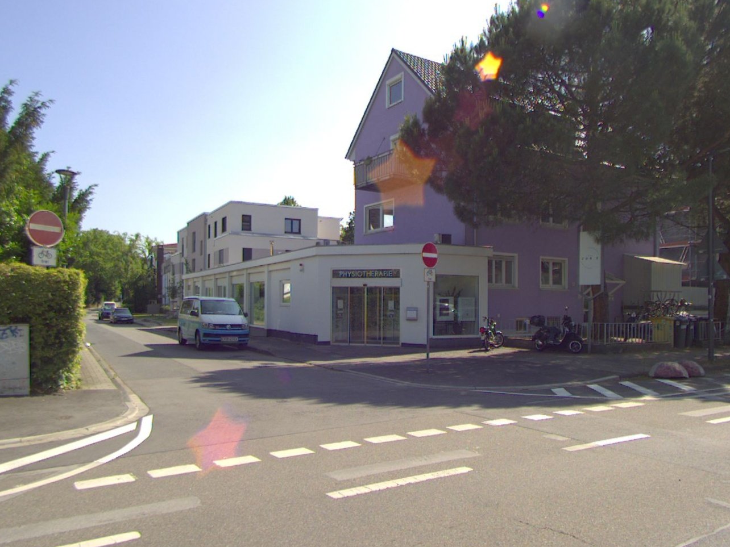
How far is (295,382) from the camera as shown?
10.7m

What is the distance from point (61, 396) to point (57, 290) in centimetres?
167

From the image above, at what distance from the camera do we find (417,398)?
902 centimetres

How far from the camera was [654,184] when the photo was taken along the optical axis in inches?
623

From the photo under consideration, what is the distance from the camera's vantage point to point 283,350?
18252 millimetres

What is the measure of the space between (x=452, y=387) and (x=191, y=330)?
13.6 m

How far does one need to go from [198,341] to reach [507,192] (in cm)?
1182

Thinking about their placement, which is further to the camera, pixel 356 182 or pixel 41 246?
pixel 356 182

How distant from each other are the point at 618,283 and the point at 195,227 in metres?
44.4

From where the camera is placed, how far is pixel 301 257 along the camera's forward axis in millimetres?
22381

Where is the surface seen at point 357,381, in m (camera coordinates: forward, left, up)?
(11.08, 0.15, -2.07)

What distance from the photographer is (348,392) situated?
958 centimetres

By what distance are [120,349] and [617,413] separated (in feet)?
50.7

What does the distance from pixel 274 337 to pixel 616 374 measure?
45.2 ft

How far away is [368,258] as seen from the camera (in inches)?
813

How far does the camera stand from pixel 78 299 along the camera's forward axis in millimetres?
9129

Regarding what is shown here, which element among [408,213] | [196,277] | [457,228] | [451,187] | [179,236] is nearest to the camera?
[451,187]

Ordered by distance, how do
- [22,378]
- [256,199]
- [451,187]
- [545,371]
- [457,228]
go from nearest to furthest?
1. [22,378]
2. [545,371]
3. [451,187]
4. [457,228]
5. [256,199]

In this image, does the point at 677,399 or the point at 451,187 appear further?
the point at 451,187

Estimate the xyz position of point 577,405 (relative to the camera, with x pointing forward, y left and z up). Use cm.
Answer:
(837, -313, -188)

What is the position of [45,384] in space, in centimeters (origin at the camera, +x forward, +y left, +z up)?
(897, 530, -176)

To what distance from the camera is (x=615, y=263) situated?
28.5m

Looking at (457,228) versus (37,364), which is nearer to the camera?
(37,364)
